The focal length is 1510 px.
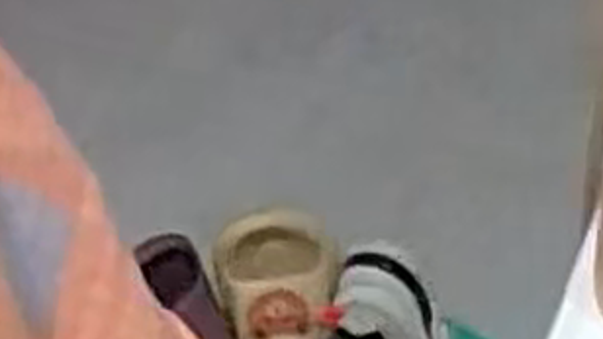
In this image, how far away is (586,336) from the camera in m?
0.66

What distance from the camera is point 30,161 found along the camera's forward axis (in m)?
0.27

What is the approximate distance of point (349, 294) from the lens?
157.8 cm

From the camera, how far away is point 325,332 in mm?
1556

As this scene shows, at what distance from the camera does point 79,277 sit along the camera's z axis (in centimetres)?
27.6

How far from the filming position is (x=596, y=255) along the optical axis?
669mm

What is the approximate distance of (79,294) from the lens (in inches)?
10.87
